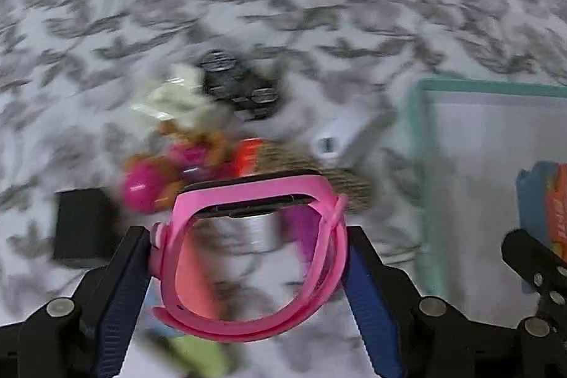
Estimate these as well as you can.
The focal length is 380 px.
If the camera photo were rotated 360 degrees, which side of the pink toy near (151, 181) would the black toy car near (238, 83) appear on: left or right? -> right
If I tell someone standing where the camera is to look left of the pink toy near (151, 181) to find the pink watch near (253, 256), is that correct advice? -> no
